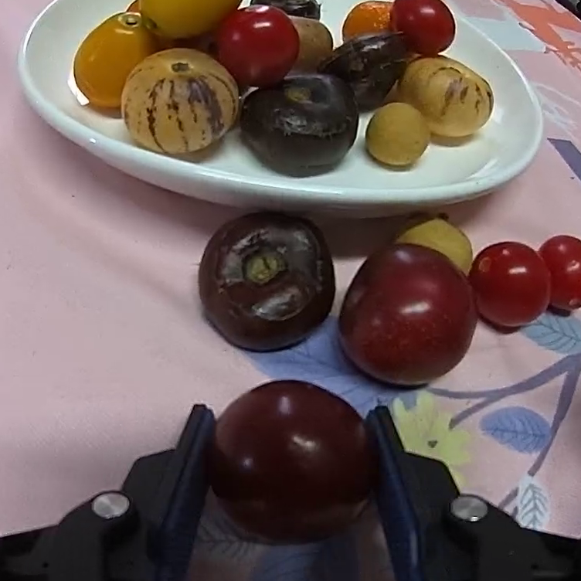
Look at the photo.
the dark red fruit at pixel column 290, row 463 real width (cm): 3.7
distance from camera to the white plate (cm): 19.9
